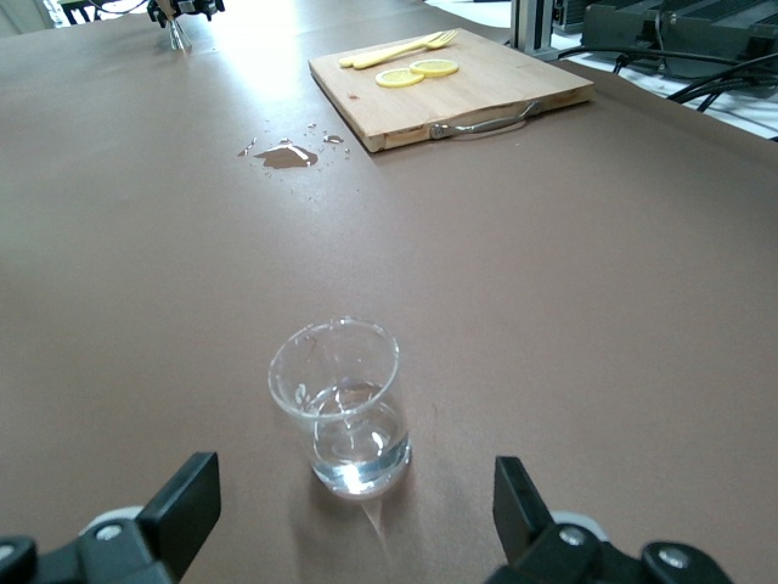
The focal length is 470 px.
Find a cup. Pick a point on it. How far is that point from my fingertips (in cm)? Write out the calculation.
Where the fingertips would meet: at (361, 465), depth ~ 16.4 cm
Cup: at (333, 374), depth ~ 22.3 cm
Forward = object depth - fingertip depth = 22.3 - 16.4 = 5.9 cm
Right of the fingertips ~ -1.7 cm
Down from the fingertips ~ -2.2 cm
Distance = sqrt(forward**2 + right**2 + down**2) = sqrt(5.9**2 + (-1.7)**2 + (-2.2)**2) = 6.5 cm
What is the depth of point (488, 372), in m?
0.233
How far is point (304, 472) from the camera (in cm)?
20.4
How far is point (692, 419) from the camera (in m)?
0.200
